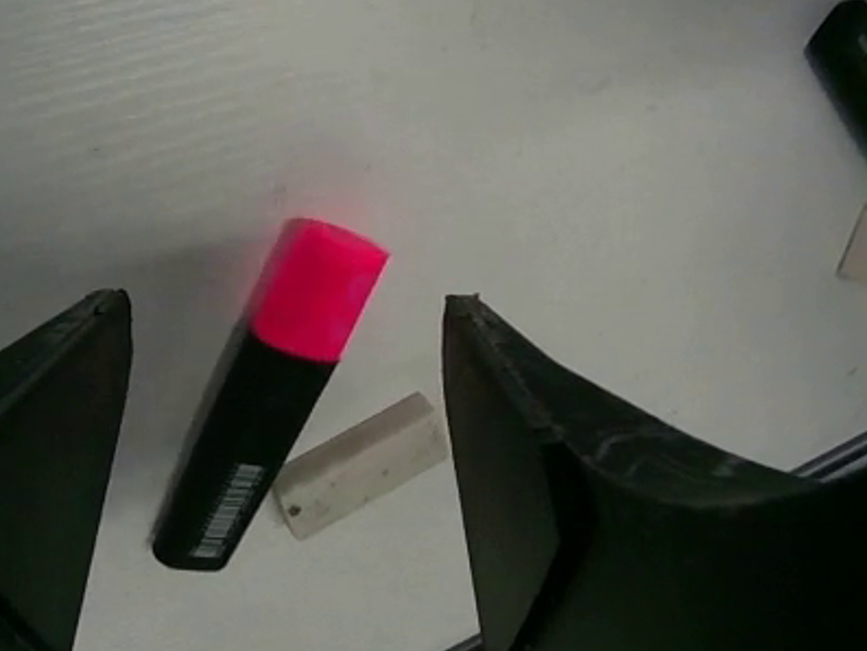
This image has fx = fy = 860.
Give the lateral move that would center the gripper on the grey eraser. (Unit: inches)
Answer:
right 0.7
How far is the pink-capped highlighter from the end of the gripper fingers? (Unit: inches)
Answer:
3.2
